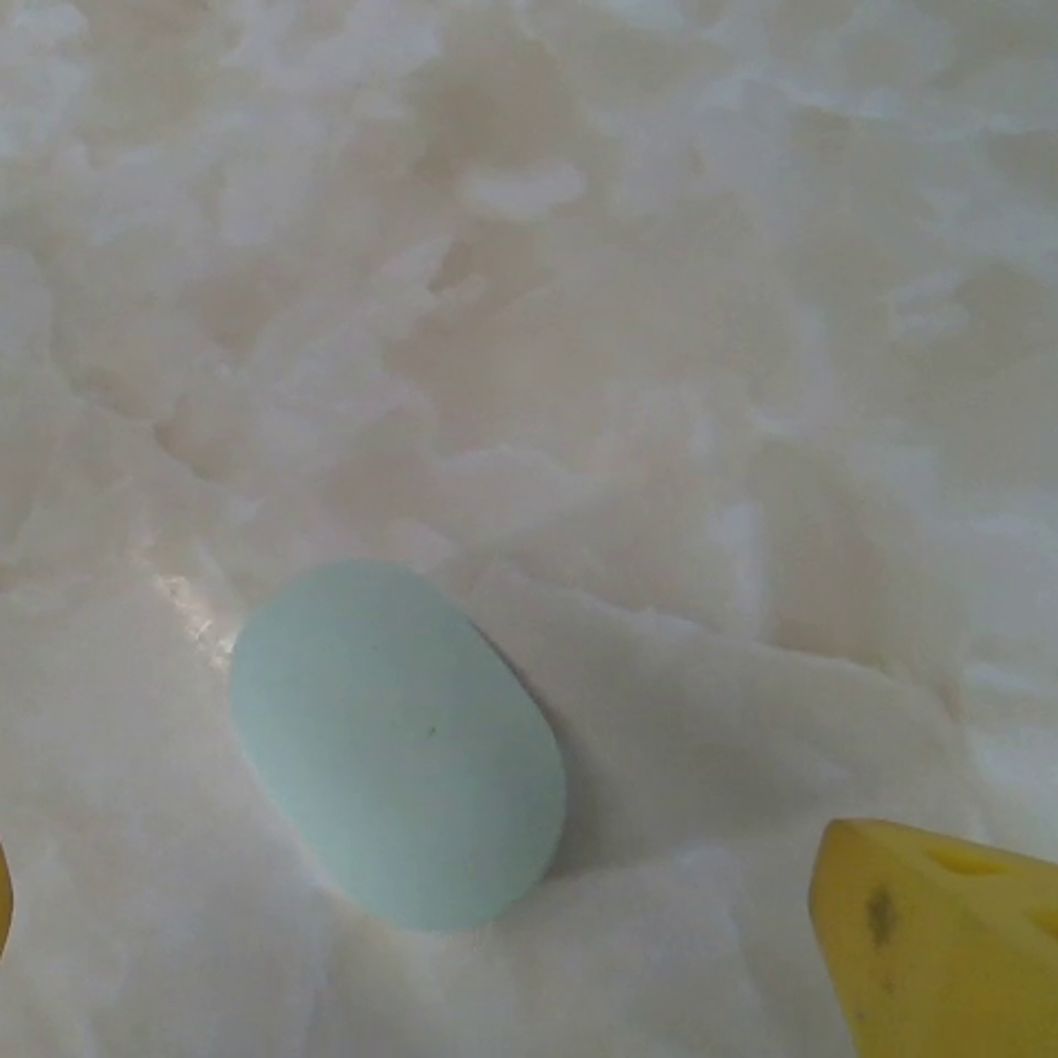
Guess the length of the pale green case. (Unit: cm) Answer: 6.8 cm
what is distance of the pale green case to the camera
(Unit: cm) Answer: 15.2 cm
I need the width of the pale green case. (Unit: cm) Answer: 4.6 cm
